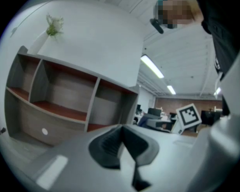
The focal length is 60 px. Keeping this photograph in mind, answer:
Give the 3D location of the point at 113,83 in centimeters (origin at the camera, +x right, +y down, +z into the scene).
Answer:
(-3.3, -6.2, 27.9)

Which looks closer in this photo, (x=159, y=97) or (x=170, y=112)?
(x=170, y=112)

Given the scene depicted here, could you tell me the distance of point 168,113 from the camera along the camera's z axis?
351.6cm

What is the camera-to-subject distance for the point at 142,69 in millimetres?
2379

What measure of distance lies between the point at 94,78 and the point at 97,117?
25.2 cm

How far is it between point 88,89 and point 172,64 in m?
2.482

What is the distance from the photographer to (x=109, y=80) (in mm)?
267

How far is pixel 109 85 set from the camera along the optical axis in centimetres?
33.1

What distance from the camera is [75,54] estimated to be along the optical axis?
0.279m

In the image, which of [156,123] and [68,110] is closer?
[156,123]

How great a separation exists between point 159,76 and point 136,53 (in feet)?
5.778

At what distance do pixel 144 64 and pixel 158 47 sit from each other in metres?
0.913

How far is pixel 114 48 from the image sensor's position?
41.0cm

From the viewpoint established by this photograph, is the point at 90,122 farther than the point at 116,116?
No

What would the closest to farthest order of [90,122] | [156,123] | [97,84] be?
[156,123] < [97,84] < [90,122]

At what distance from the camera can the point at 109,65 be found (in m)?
0.400

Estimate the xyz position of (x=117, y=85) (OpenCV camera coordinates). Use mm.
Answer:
(-15, -55, 301)

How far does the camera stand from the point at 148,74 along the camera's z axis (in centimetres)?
255.3

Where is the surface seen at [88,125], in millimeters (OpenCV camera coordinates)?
(-187, 174, 302)

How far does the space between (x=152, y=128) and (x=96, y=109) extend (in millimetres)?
331

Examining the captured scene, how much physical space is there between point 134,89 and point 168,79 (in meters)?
3.114

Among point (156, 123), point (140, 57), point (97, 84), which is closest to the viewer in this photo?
point (156, 123)

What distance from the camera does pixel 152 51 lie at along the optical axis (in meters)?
1.337
